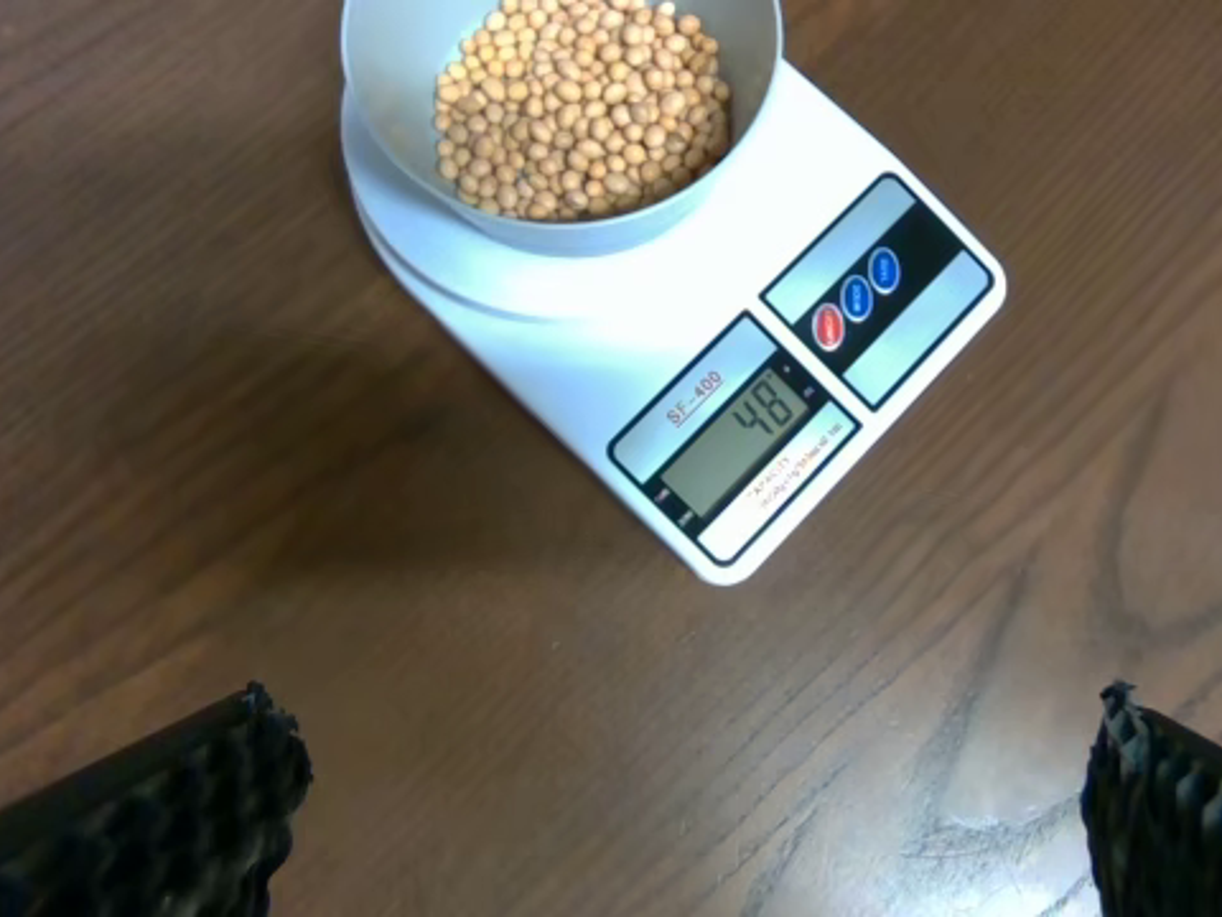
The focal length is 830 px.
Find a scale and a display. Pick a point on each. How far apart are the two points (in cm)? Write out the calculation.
Scale: pixel (721, 355), depth ≈ 27.2 cm
Display: pixel (765, 411), depth ≈ 27.2 cm
Gap in the image plane ≈ 2.3 cm
Depth gap = 27.2 - 27.2 = 0.0 cm
Straight-line distance = √(gap in the image plane² + depth gap²) = √(2.3² + 0.0²) = 2.3 cm
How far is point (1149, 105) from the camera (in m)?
0.325
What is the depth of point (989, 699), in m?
0.276
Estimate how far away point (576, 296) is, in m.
0.259
